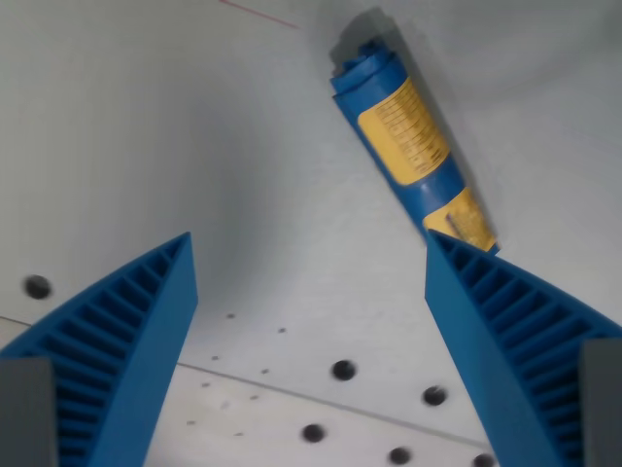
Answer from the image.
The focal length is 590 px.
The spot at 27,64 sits 32.1 cm from the camera.
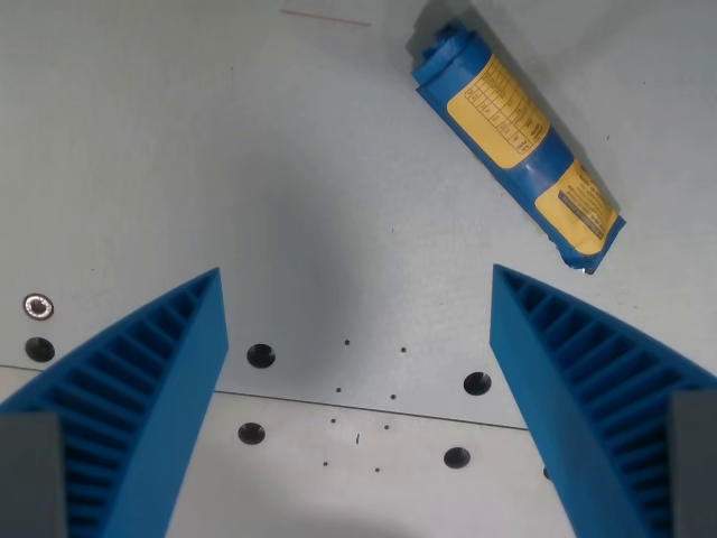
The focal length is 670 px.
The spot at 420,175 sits 38.0 cm from the camera.
